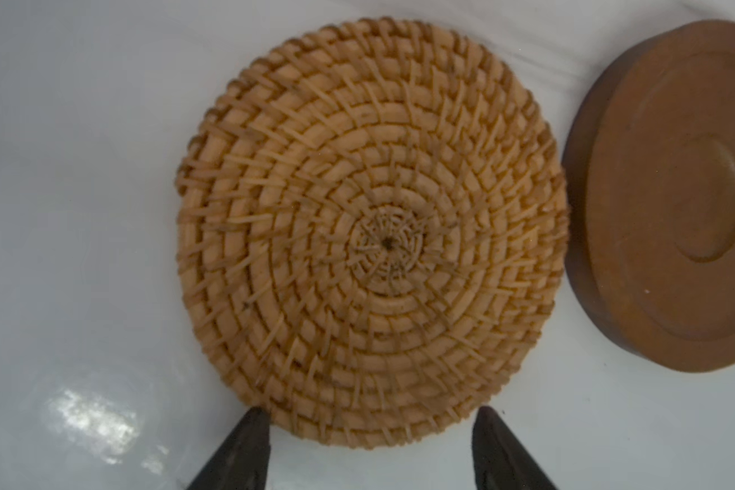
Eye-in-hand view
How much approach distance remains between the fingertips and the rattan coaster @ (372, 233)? 1.0 inches
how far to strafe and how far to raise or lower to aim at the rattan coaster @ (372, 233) 0.1 inches to the right and 1.6 inches up
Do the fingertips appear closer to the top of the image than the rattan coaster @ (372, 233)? no
